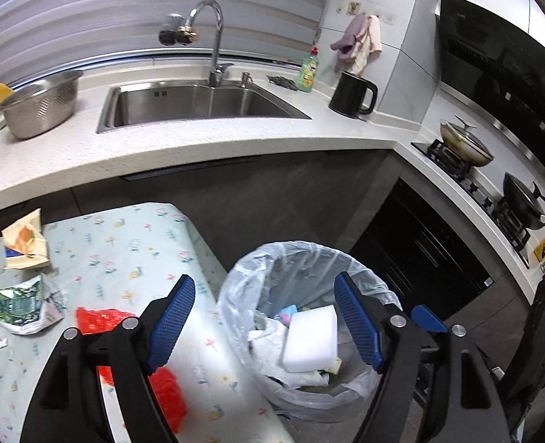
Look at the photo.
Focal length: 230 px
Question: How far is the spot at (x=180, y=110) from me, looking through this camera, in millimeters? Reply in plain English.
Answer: The distance between the lens and the spot at (x=180, y=110) is 739 millimeters.

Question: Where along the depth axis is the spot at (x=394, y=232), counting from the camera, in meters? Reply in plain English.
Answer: The spot at (x=394, y=232) has a depth from the camera of 0.904 meters.

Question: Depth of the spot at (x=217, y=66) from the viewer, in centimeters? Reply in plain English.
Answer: The estimated depth of the spot at (x=217, y=66) from the camera is 68.0 centimeters.

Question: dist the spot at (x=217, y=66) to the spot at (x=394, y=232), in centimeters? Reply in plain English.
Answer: The vector from the spot at (x=217, y=66) to the spot at (x=394, y=232) has a length of 97.5 centimeters.

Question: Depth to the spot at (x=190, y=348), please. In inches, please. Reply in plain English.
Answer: The distance between the lens and the spot at (x=190, y=348) is 8.4 inches.

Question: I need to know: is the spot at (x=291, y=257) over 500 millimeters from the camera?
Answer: No.

